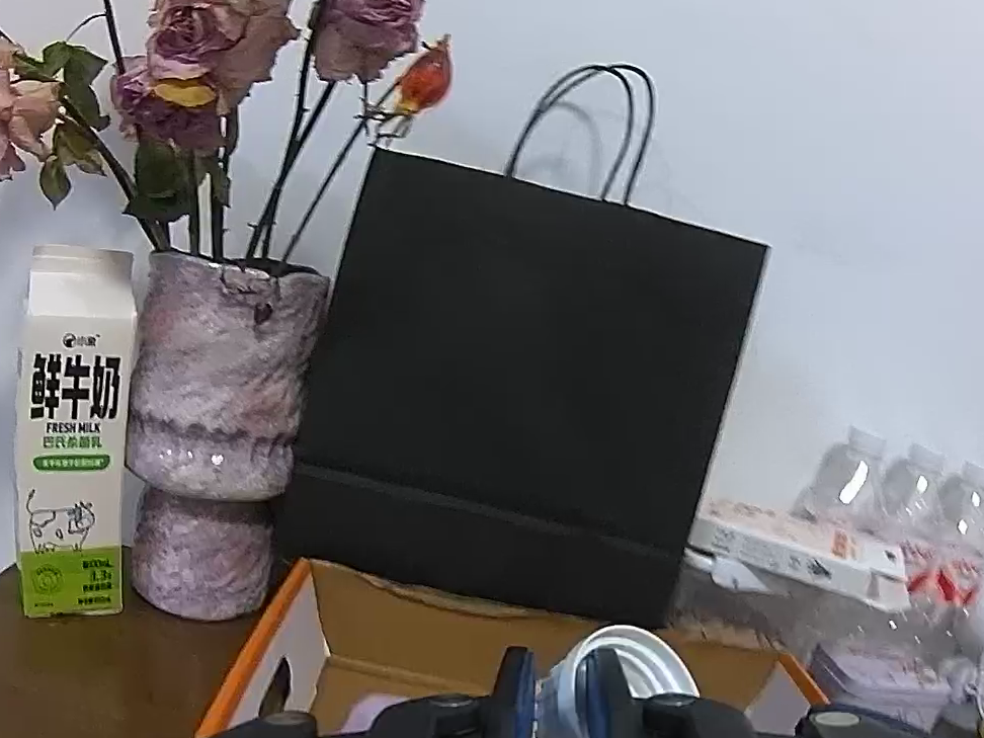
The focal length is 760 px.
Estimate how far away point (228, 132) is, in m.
0.343
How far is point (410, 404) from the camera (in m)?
0.446
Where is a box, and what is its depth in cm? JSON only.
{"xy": [827, 557], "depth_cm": 46.2}
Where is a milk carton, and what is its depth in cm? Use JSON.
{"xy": [79, 297], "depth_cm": 37.4}
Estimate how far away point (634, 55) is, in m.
0.502
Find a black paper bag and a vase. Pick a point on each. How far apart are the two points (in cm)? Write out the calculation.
Black paper bag: at (523, 370), depth ≈ 44.7 cm
Vase: at (225, 333), depth ≈ 40.8 cm
Difference in the image plane ≈ 17.7 cm
Depth difference = 44.7 − 40.8 = 3.9 cm
Straight-line distance = √(difference in the image plane² + depth difference²) = √(17.7² + 3.9²) = 18.1 cm
